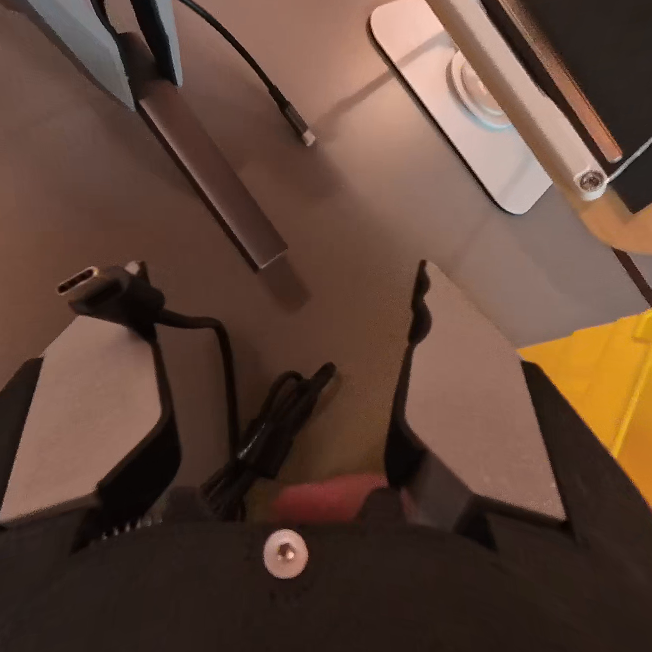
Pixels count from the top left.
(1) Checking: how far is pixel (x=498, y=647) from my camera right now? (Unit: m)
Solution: about 0.048 m
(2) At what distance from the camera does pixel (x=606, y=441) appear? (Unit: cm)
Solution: about 18.6 cm
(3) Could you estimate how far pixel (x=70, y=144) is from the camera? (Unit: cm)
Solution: about 18.7 cm
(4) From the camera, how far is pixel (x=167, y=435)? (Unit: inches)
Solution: about 2.8 in
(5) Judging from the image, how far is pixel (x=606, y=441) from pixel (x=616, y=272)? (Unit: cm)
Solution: about 30.3 cm
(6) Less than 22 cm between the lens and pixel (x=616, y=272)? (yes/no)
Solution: no
